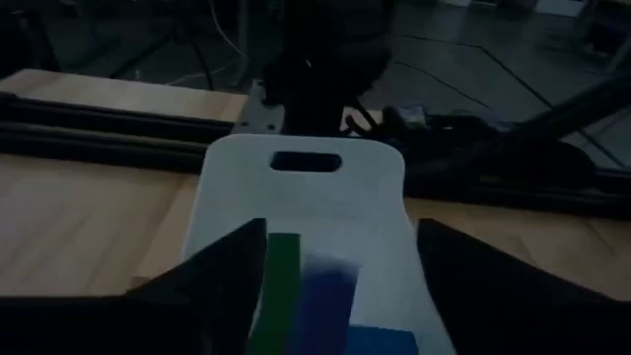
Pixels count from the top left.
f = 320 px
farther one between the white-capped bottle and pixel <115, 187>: Not in the image.
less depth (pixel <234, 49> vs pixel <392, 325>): Pixel <392, 325>.
